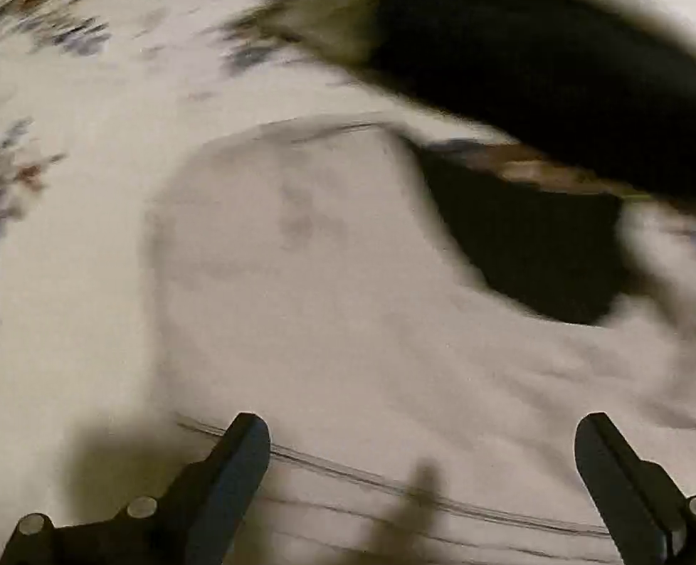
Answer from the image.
<question>What's the depth to point [52, 350] (meters)? Digits only.</question>
<answer>0.232</answer>
<question>how far away is point [468, 216] from point [675, 366]
Report lengths in meters. Digits only.</question>
<answer>0.165</answer>
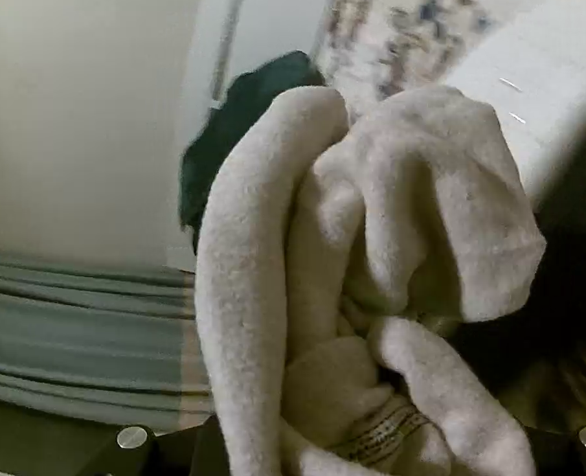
<question>What's the depth to point [449, 375] (meters)? Digits only.</question>
<answer>0.077</answer>
<question>how far away is point [112, 280] from point [482, 311]
Report lengths in meters. Digits only.</question>
<answer>2.459</answer>
